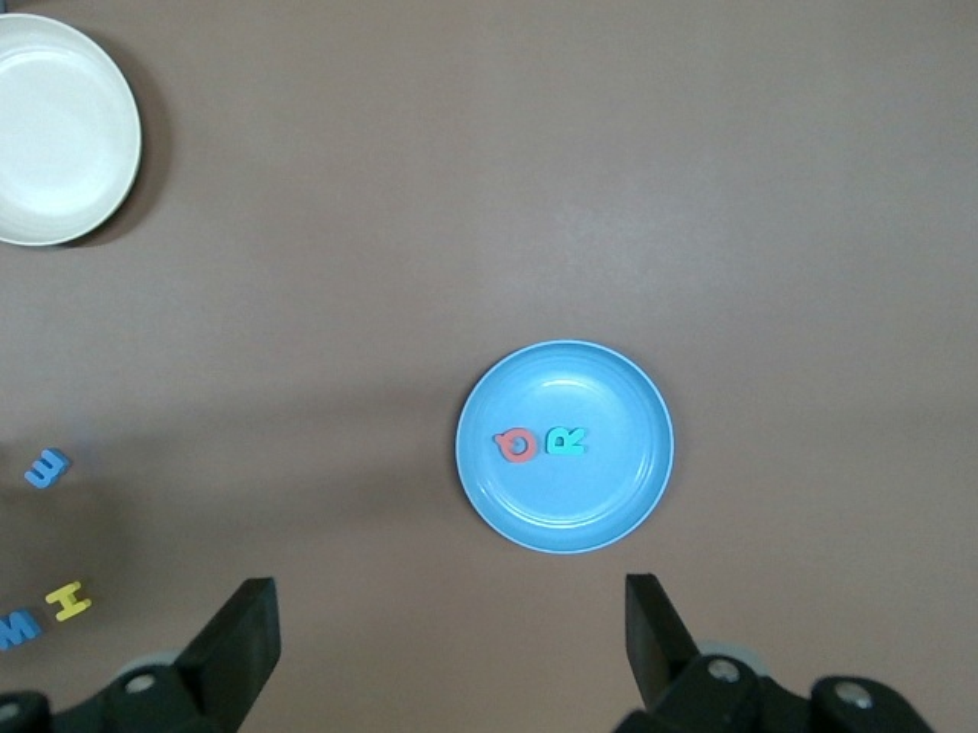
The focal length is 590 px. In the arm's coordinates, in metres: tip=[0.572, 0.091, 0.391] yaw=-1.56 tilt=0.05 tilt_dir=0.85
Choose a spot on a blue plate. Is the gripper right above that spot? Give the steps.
Blue plate: pixel (566, 426)
Spot straight below the gripper: (493, 400)
Offset right in the image: about 0.067 m
Offset up in the image: about -0.026 m
Image right, in the arm's axes = (cos(yaw), sin(yaw)) = (cos(-1.56), sin(-1.56)) = (0.011, -1.000)
Image up, in the arm's axes = (-sin(yaw), cos(yaw)) = (1.000, 0.011)
Move = offset right * image right + offset up * image up = 0.067 * (0.011, -1.000) + (-0.026) * (1.000, 0.011) = (-0.025, -0.067) m
Goal = tip + move = (0.572, 0.091) + (-0.025, -0.067) = (0.547, 0.024) m
Distance to move = sqrt((-0.025)^2 + (-0.067)^2) = 0.072 m
Lined up (within 0.02 m)? 0.072 >= 0.02, so no
